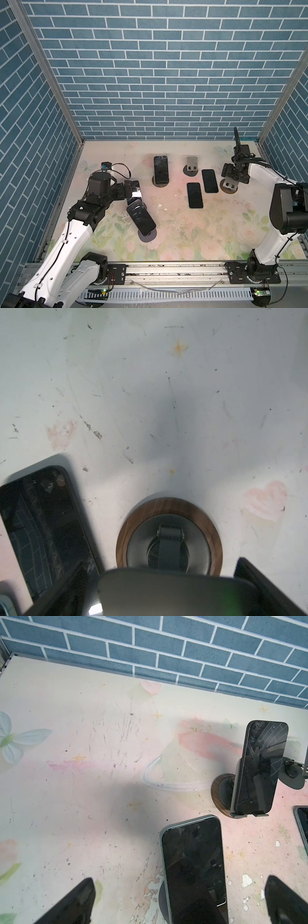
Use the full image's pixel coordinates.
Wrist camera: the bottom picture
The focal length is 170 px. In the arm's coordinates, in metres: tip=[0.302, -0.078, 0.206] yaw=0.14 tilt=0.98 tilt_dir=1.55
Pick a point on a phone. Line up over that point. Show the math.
Phone: pixel (193, 863)
Spot straight below the gripper: (146, 885)
Offset right in the image ~ 0.040 m
Offset up in the image ~ 0.018 m
Image right, in the arm's axes = (cos(yaw), sin(yaw)) = (cos(0.14), sin(0.14)) = (0.990, 0.140)
Image up, in the arm's axes = (-sin(yaw), cos(yaw)) = (-0.140, 0.990)
Move = offset right * image right + offset up * image up = 0.040 * (0.990, 0.140) + 0.018 * (-0.140, 0.990) = (0.037, 0.023) m
Target = tip + move = (0.302, -0.078) + (0.037, 0.023) = (0.339, -0.055) m
Length of the move = sqrt(0.037**2 + 0.023**2) = 0.044 m
Already lined up (within 0.02 m)? 0.044 >= 0.02, so no
